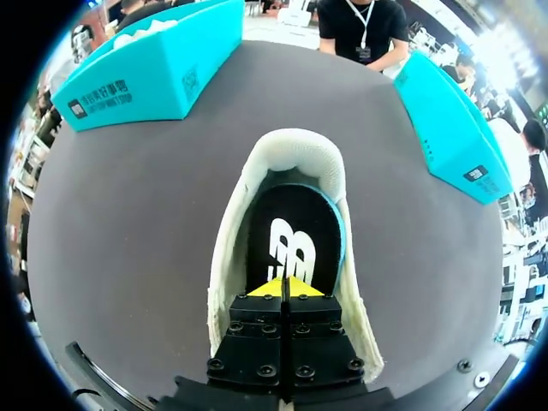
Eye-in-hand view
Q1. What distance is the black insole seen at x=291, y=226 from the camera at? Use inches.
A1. 3.7

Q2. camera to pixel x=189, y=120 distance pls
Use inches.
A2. 7.9

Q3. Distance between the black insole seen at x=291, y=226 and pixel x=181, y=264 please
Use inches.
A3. 5.2

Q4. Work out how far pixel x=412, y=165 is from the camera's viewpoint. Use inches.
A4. 9.7

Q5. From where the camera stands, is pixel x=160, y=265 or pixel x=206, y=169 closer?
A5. pixel x=160, y=265

